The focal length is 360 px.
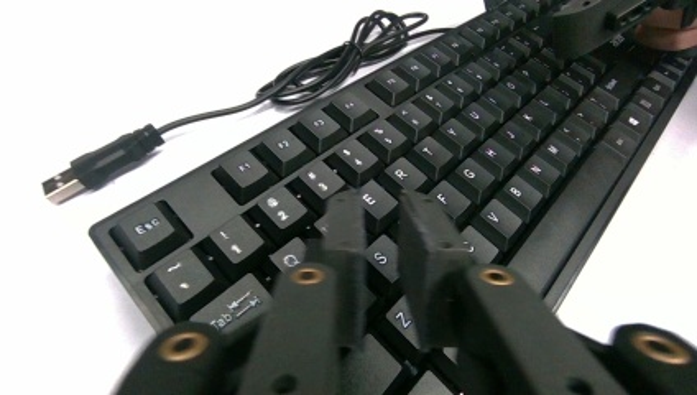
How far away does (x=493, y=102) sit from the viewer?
180 millimetres

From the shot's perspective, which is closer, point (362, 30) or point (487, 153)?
point (487, 153)

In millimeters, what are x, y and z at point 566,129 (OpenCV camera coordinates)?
(109, -34, 178)

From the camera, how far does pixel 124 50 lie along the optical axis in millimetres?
194

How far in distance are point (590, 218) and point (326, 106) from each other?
0.125m

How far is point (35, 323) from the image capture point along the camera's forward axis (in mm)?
113

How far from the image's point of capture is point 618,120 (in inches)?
7.49

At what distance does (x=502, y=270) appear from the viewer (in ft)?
0.224

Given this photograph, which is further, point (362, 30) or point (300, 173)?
point (362, 30)

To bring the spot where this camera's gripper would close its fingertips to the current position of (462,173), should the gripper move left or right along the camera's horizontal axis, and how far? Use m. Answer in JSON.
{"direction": "right", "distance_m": 0.038}

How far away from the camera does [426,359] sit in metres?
0.110

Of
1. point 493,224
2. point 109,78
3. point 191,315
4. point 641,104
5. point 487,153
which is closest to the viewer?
point 191,315

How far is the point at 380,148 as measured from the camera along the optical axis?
0.152 metres

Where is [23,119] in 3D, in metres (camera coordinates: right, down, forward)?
(-0.145, -0.035, 0.158)

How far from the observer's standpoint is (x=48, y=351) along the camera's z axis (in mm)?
109

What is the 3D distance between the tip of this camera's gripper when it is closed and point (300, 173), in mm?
42

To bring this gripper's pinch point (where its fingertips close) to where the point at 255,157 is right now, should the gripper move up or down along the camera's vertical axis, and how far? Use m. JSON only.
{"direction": "up", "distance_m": 0.023}

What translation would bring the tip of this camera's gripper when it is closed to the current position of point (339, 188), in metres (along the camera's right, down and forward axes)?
(-0.013, -0.011, 0.022)

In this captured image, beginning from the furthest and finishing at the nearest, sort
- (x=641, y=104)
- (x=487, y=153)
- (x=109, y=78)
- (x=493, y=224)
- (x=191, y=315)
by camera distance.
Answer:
(x=641, y=104), (x=109, y=78), (x=487, y=153), (x=493, y=224), (x=191, y=315)

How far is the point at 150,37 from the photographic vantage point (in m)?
0.204

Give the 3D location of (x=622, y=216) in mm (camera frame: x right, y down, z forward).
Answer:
(135, 9, 175)

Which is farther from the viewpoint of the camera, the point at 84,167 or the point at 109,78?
the point at 109,78

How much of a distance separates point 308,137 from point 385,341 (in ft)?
0.279

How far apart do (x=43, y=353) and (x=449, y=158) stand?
0.157 m

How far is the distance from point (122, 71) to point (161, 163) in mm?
69

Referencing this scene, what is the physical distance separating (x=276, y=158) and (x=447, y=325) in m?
0.091

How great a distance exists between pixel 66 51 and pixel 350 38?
0.503 feet
